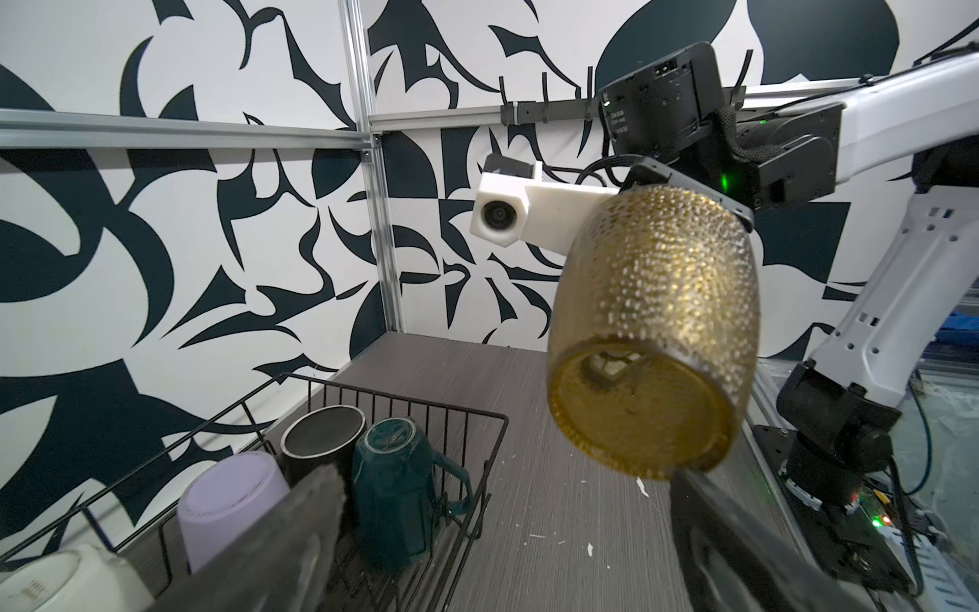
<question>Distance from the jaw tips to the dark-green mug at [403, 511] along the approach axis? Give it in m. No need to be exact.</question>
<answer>0.13 m</answer>
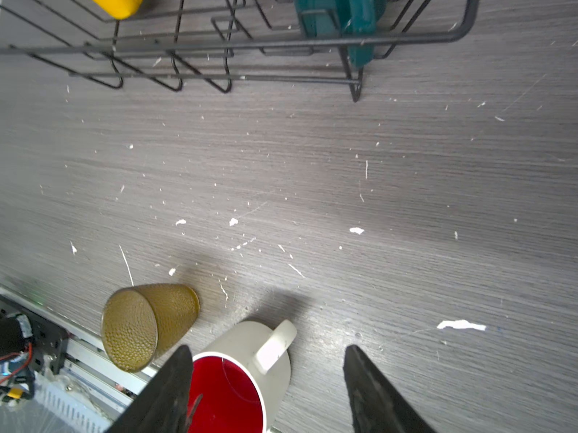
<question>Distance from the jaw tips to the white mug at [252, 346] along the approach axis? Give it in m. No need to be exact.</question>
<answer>0.08 m</answer>
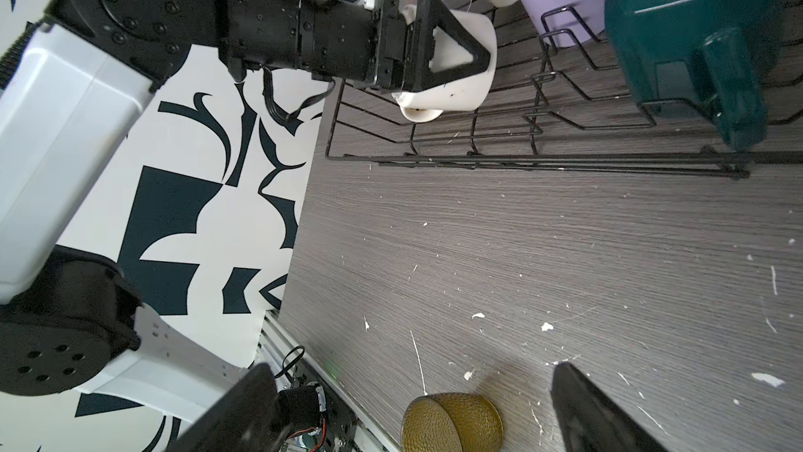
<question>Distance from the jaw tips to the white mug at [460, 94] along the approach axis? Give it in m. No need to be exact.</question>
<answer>0.23 m</answer>
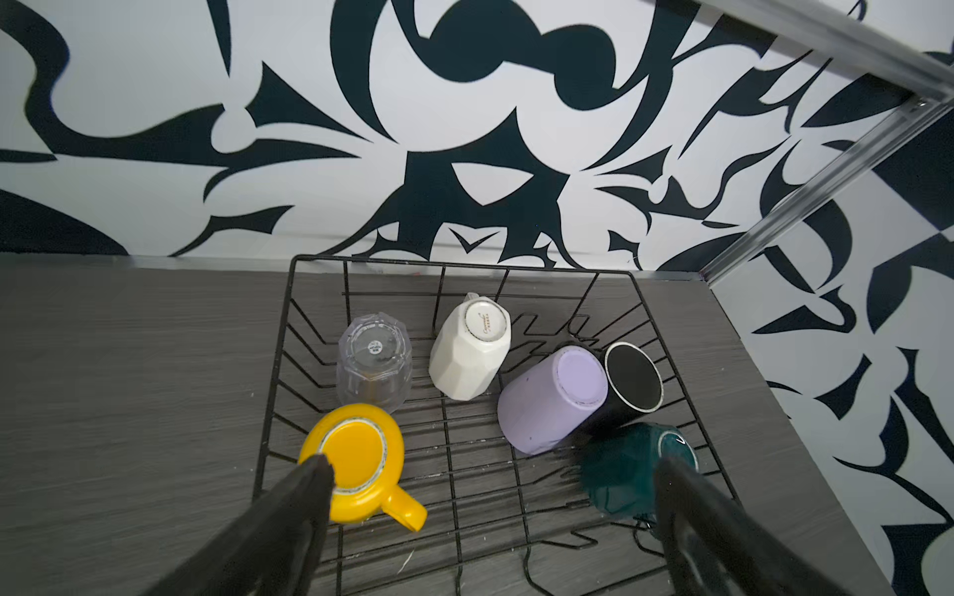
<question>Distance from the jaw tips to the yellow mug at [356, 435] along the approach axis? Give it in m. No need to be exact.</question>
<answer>0.12 m</answer>
